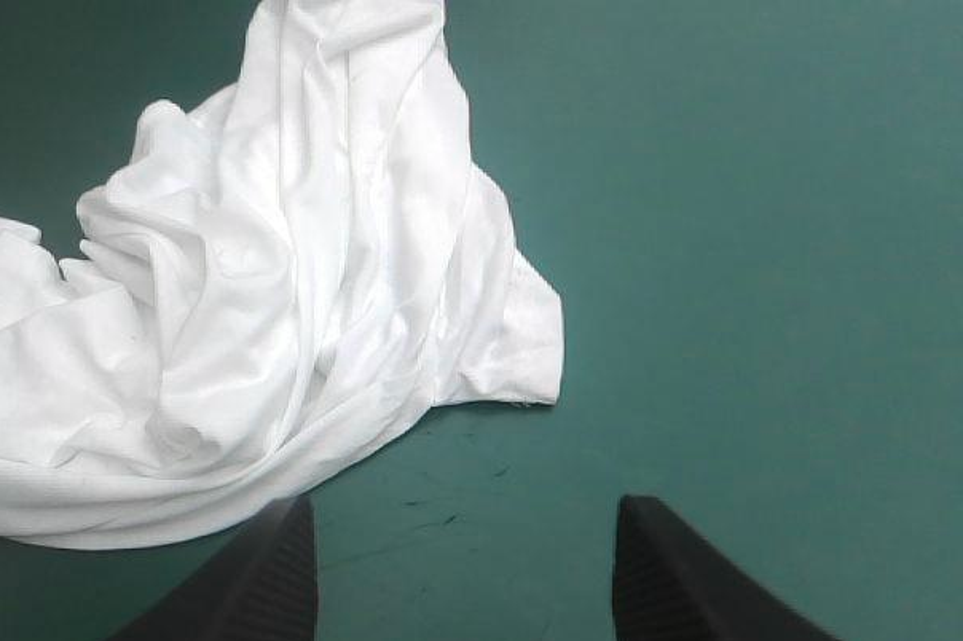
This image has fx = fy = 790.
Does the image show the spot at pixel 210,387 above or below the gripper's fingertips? Above.
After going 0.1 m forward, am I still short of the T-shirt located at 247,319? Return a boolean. True
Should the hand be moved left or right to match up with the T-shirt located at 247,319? Left.
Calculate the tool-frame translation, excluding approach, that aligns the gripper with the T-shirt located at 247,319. 0.094 m left, then 0.041 m down.
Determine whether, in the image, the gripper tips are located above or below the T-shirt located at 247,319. Below.
